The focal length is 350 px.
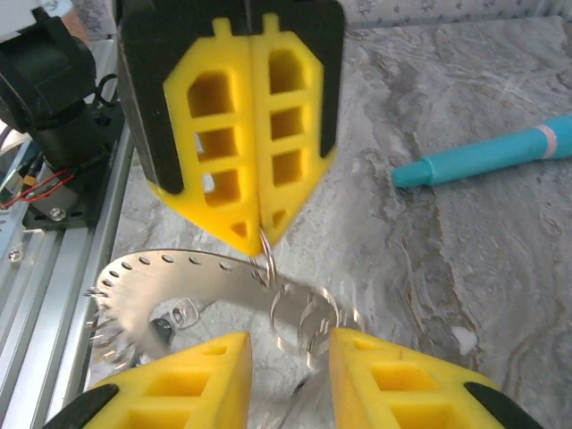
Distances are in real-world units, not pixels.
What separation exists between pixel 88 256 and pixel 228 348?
0.30m

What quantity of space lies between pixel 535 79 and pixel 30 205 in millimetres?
656

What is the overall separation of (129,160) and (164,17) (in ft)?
1.24

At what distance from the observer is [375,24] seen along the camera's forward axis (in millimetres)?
632

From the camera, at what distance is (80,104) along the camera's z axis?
338mm

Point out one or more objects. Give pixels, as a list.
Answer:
- keyring [269, 259]

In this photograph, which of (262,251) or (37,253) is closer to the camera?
(262,251)

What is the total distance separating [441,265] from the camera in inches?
12.29

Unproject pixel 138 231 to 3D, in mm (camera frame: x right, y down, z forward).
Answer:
(-144, 17, 338)

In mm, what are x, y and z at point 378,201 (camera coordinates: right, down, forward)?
(94, -14, 358)

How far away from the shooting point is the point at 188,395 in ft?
0.24

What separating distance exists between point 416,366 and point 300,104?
0.216 ft

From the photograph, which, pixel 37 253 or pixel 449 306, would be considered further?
pixel 37 253

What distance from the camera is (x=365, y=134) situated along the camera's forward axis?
42.3 cm

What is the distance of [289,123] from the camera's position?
9.4 centimetres

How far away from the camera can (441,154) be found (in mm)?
357

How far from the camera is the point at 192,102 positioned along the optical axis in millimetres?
84

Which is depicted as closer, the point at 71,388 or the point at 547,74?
the point at 71,388
